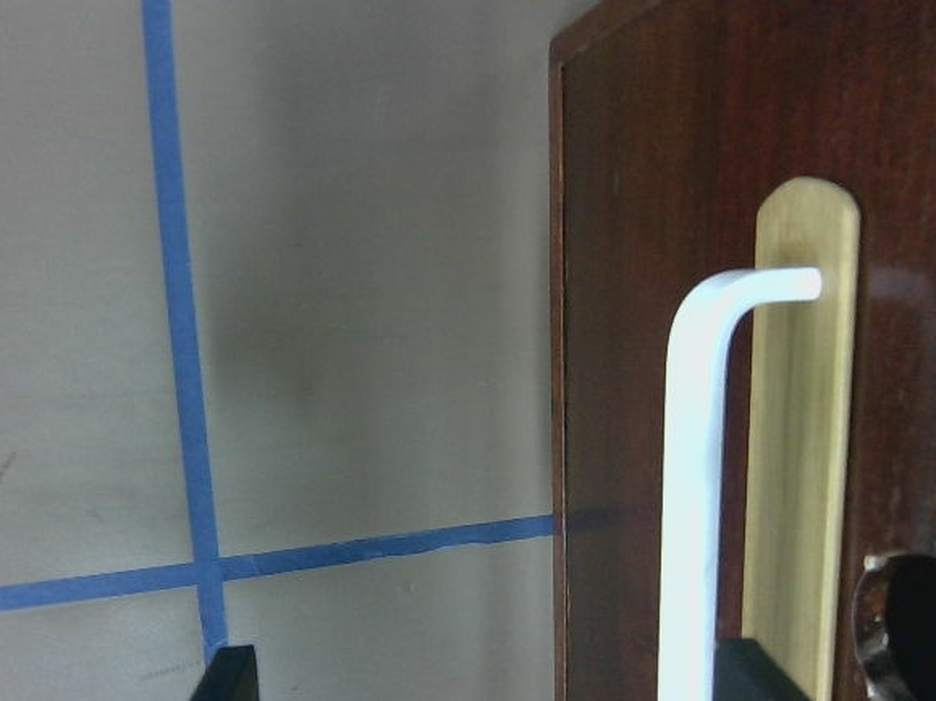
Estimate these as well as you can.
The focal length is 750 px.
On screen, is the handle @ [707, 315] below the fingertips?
no
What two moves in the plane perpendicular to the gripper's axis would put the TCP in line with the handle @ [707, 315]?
right: 5.0 centimetres, up: 7.3 centimetres
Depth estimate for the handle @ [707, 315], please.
~16.4 centimetres
